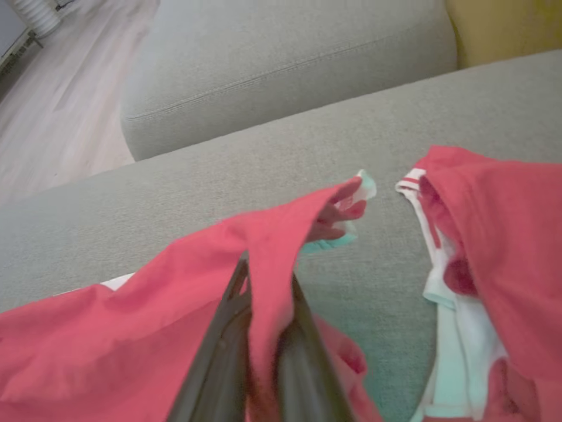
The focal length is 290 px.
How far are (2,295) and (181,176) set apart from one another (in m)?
0.226

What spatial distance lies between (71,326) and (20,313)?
48mm

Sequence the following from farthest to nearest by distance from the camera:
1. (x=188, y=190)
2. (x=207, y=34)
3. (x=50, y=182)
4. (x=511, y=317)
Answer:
(x=50, y=182), (x=207, y=34), (x=188, y=190), (x=511, y=317)

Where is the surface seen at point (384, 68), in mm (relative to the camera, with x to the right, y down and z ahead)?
(143, -196, 423)

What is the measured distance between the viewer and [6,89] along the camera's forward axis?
2.043m

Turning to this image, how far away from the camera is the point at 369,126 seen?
10.54 inches

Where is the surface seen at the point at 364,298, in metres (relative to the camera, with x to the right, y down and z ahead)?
(0.050, 0.053, 0.174)

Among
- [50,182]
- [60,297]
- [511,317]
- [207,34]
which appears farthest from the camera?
[50,182]

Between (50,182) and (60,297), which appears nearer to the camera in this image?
(60,297)

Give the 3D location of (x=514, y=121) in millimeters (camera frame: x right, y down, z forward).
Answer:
(176, -67, 230)

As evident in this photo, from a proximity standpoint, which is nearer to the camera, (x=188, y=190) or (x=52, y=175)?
(x=188, y=190)

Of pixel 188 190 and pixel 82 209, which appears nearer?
pixel 188 190

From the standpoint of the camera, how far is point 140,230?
0.853ft

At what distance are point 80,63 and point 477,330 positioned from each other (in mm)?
2357

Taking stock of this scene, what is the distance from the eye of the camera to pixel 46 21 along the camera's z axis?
8.173ft

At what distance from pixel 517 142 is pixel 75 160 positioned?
1377 mm

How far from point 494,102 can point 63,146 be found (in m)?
1.531

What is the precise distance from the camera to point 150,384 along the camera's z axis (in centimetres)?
14.4

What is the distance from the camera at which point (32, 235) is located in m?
0.317

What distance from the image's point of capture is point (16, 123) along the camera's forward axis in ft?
5.222

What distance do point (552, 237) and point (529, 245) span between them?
0.039ft

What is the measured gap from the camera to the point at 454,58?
43.4 cm

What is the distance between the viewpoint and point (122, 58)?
62.40 inches
